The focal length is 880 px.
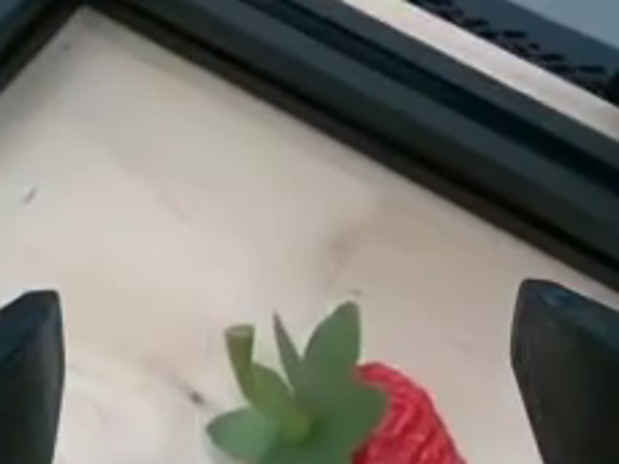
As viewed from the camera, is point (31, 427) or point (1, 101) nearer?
point (31, 427)

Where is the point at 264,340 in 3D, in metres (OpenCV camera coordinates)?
(-0.009, 0.020, 0.169)

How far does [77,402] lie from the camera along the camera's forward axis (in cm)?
15.8

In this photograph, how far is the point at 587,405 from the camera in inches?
3.68

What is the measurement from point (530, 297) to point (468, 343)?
71 mm

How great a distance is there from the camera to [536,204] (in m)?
0.178

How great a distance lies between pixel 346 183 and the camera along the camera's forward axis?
0.188 metres

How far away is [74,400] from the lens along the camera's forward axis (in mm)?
158

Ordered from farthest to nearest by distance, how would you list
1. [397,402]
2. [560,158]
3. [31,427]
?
[560,158] → [397,402] → [31,427]

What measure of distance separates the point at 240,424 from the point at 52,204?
60 mm

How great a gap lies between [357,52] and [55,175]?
0.221ft

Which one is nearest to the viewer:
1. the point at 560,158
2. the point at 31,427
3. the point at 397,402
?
the point at 31,427

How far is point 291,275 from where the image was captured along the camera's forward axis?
17.7 centimetres

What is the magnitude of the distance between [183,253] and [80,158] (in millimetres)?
30

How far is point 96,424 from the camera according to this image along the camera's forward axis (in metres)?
0.157

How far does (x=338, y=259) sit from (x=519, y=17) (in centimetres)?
43.0

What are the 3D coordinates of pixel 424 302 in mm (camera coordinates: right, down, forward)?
(22, 14, 179)

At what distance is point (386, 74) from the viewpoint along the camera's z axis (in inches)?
7.20

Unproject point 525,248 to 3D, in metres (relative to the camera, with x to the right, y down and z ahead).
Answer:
(0.044, 0.003, 0.188)

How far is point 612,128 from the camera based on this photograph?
20.3 cm

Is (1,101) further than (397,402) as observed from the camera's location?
Yes

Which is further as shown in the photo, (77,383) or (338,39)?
(338,39)
